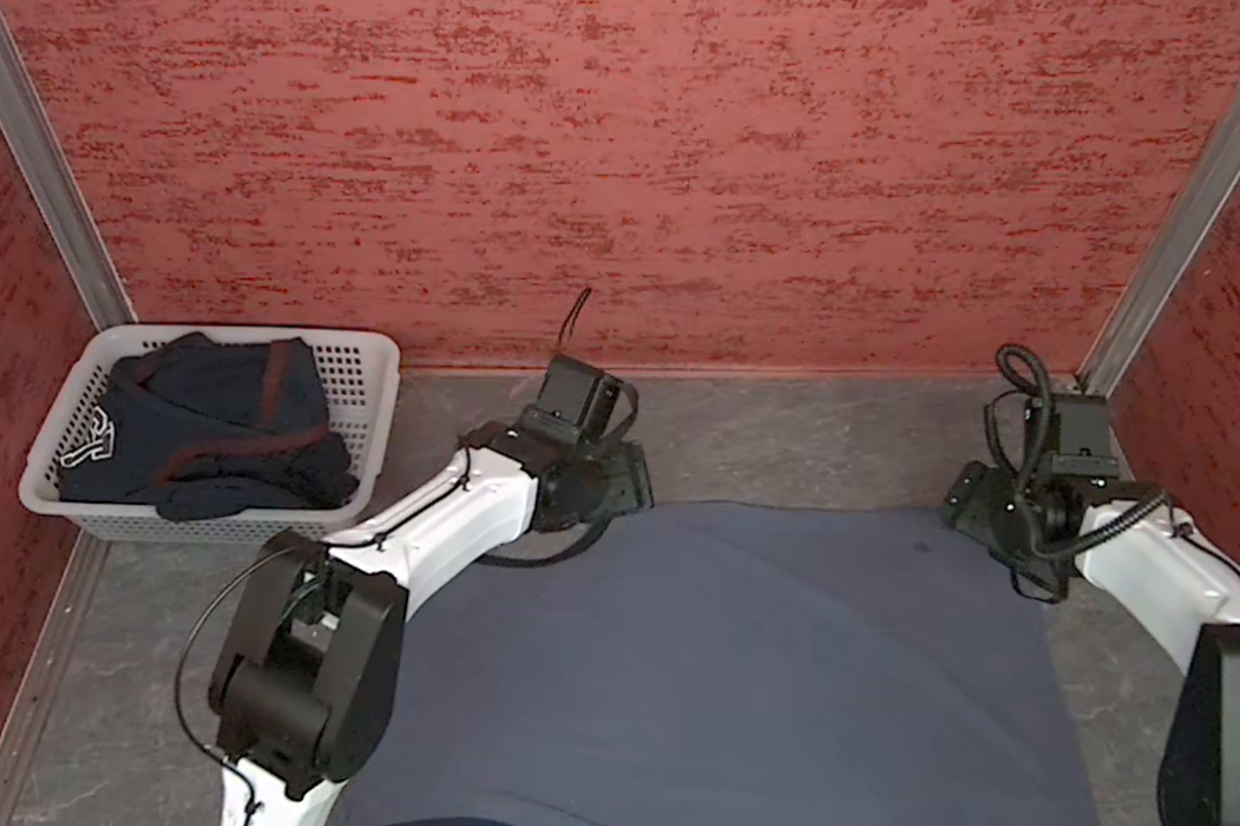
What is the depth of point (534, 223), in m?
1.097
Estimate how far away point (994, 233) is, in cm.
112.0
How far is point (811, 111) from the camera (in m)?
0.991
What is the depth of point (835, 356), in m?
1.262
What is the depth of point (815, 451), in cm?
117.4
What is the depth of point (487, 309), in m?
1.191
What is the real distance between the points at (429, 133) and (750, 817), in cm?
72.6
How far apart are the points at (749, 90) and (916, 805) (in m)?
0.695
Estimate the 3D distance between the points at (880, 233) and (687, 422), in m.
0.305
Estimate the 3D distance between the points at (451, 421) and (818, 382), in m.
0.456
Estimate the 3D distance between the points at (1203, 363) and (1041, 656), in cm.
37.8
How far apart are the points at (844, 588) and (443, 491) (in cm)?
53.2
